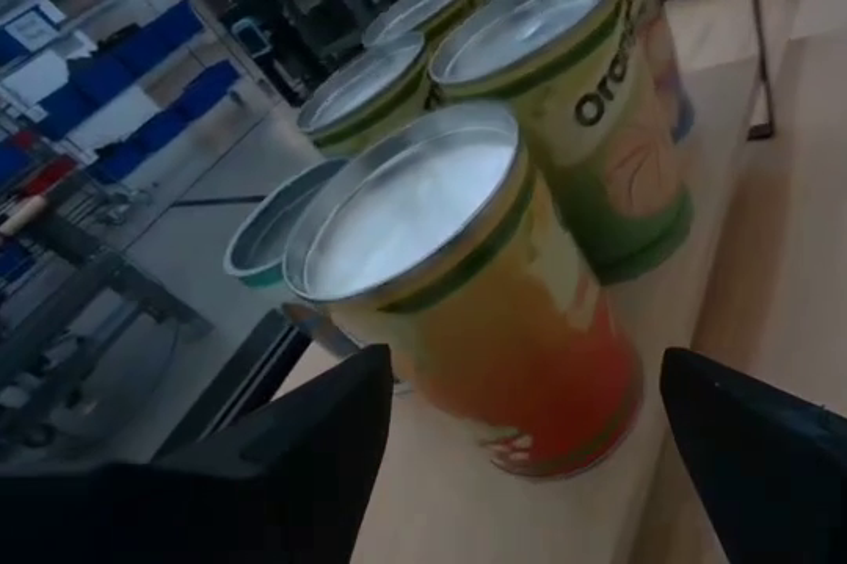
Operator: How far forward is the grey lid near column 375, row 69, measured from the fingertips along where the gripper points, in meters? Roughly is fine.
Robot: 0.13 metres
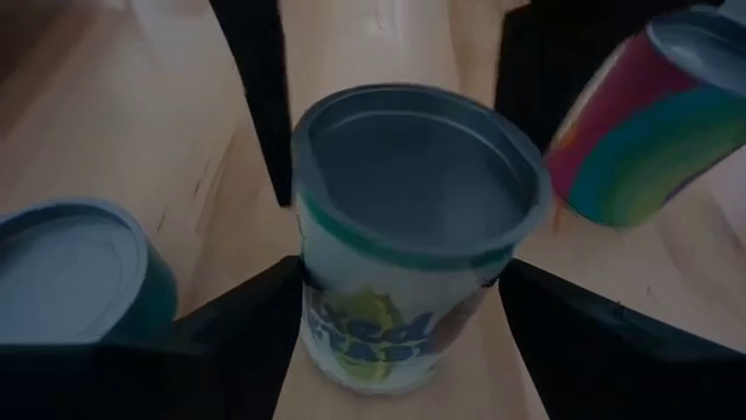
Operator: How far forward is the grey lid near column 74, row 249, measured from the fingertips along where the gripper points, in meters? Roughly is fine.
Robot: 0.02 metres
